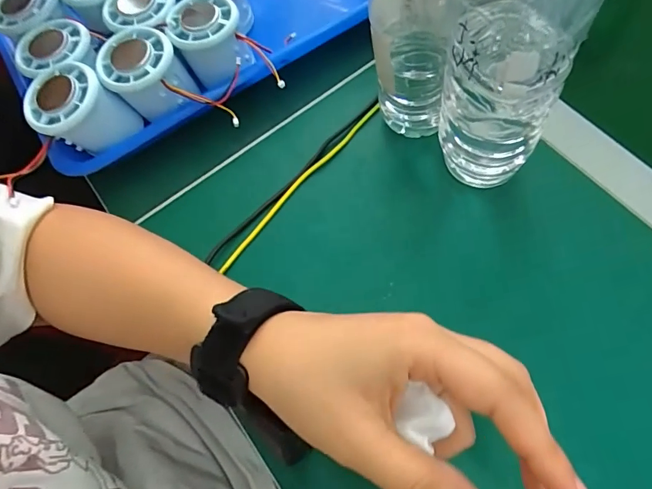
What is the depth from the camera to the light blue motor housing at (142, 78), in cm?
33.2
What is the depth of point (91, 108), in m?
0.30
